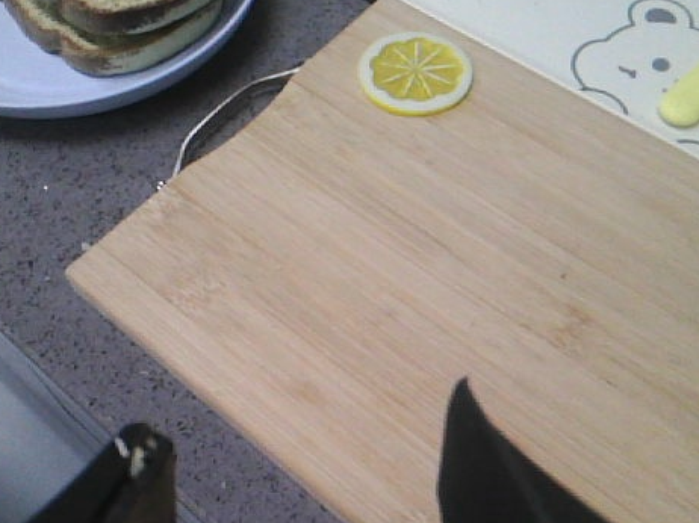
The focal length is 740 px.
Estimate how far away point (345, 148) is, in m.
0.366
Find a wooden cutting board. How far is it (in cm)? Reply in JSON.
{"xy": [354, 259], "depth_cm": 33.4}
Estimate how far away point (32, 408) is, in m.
1.183
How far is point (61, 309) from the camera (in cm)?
34.2
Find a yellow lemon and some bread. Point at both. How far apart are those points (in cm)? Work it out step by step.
Yellow lemon: pixel (415, 73), depth ~ 38.5 cm
Bread: pixel (102, 55), depth ~ 39.4 cm
Offset in the image plane ~ 16.4 cm
Depth offset = 39.4 - 38.5 = 0.9 cm
Total distance = sqrt(offset in the image plane**2 + depth offset**2) = sqrt(16.4**2 + 0.9**2) = 16.4 cm
